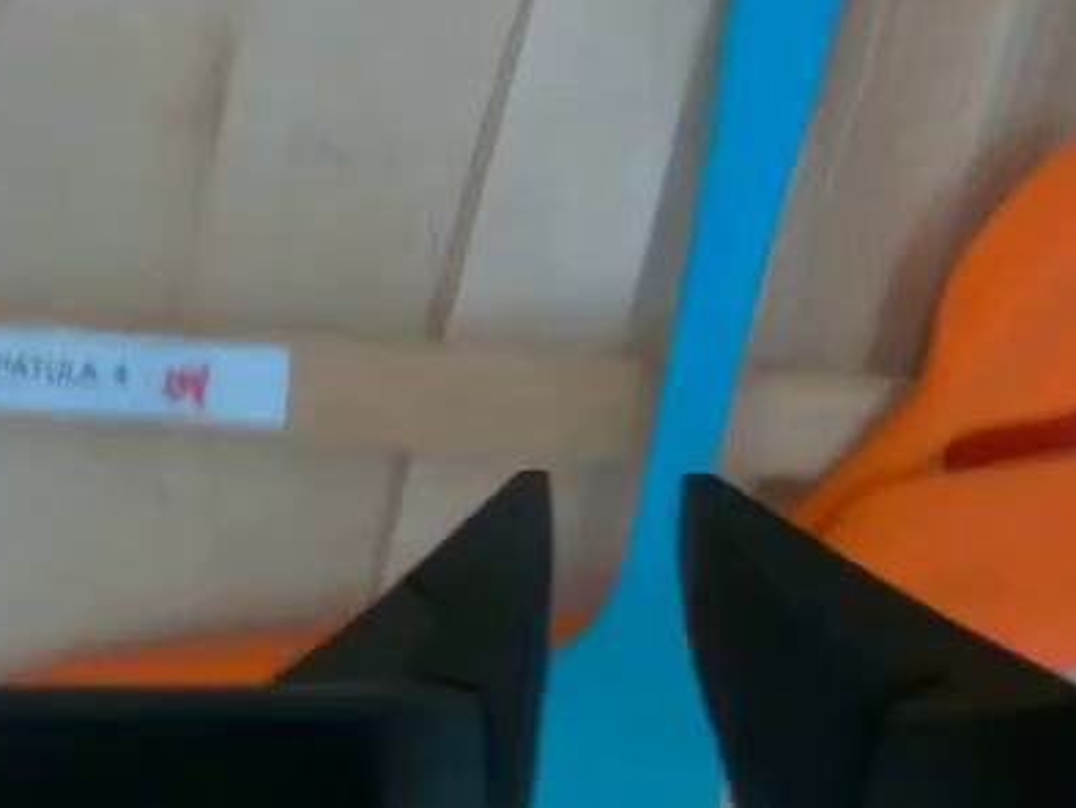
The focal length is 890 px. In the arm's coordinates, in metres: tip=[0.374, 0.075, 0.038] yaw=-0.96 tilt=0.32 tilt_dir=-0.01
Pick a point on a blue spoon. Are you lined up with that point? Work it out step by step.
Blue spoon: pixel (718, 299)
Going straight down, the gripper lands at: (547, 438)
Error right in the image ≈ 0.029 m
Error up in the image ≈ 0.025 m
Image right, in the arm's axes = (cos(yaw), sin(yaw)) = (cos(-0.96), sin(-0.96)) = (0.574, -0.819)
Image up, in the arm's axes = (-sin(yaw), cos(yaw)) = (0.819, 0.574)
Move = error right × image right + error up × image up = 0.029 × (0.574, -0.819) + 0.025 × (0.819, 0.574) = (0.037, -0.009) m
New position = tip + move = (0.374, 0.075) + (0.037, -0.009) = (0.411, 0.066) m
Distance to move = √(0.037² + (-0.009)²) = 0.038 m
Lined up (within 0.02 m)? 0.038 ≥ 0.02, so no
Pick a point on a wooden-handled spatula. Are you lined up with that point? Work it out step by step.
Wooden-handled spatula: pixel (42, 373)
Going straight down, the gripper lands at: (547, 438)
Error right in the image ≈ -0.079 m
Error up in the image ≈ 0.014 m
Image right, in the arm's axes = (cos(yaw), sin(yaw)) = (cos(-0.96), sin(-0.96)) = (0.574, -0.819)
Image up, in the arm's axes = (-sin(yaw), cos(yaw)) = (0.819, 0.574)
Move = error right × image right + error up × image up = -0.079 × (0.574, -0.819) + 0.014 × (0.819, 0.574) = (-0.034, 0.073) m
New position = tip + move = (0.374, 0.075) + (-0.034, 0.073) = (0.340, 0.148) m
Distance to move = √((-0.034)² + 0.073²) = 0.081 m
Lined up (within 0.02 m)? 0.081 ≥ 0.02, so no
